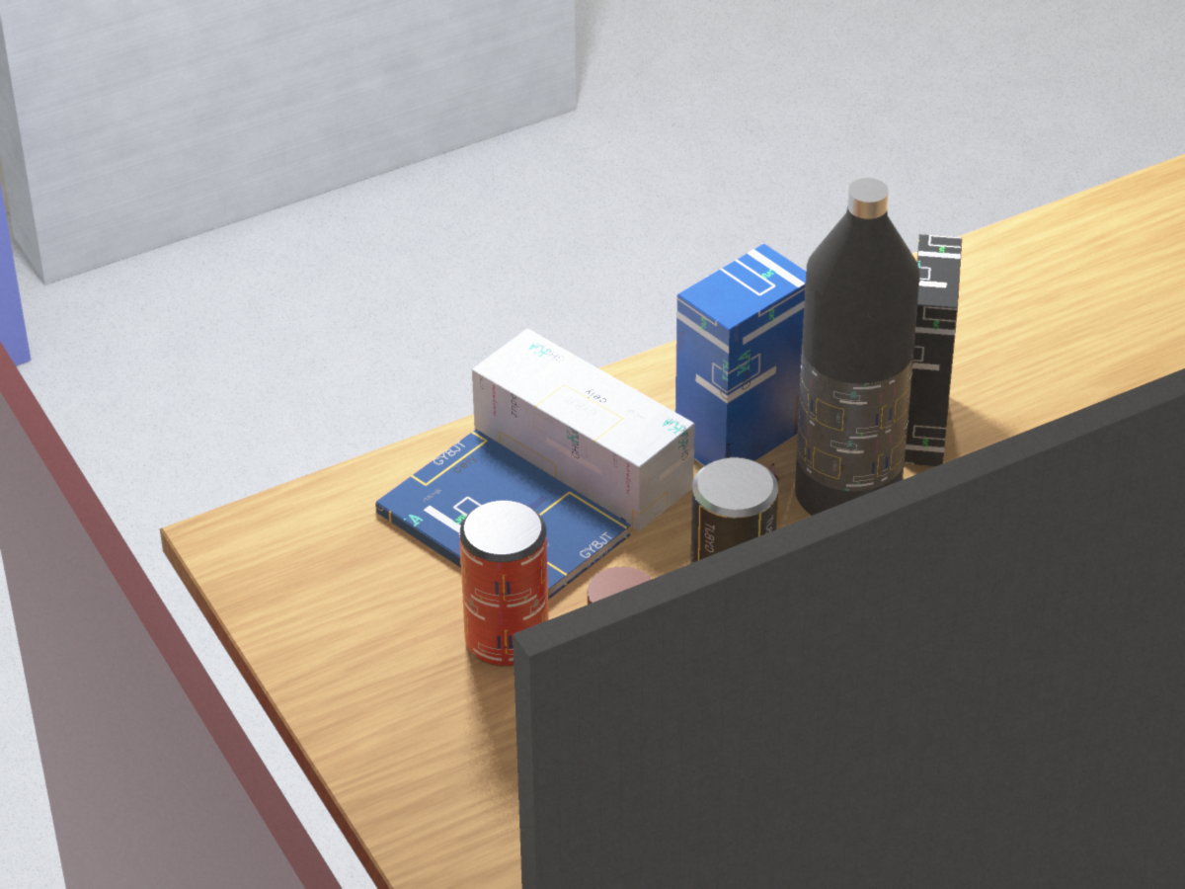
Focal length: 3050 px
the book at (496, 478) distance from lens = 251cm
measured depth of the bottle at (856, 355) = 235cm
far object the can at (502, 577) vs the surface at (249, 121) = the surface at (249, 121)
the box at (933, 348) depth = 244cm
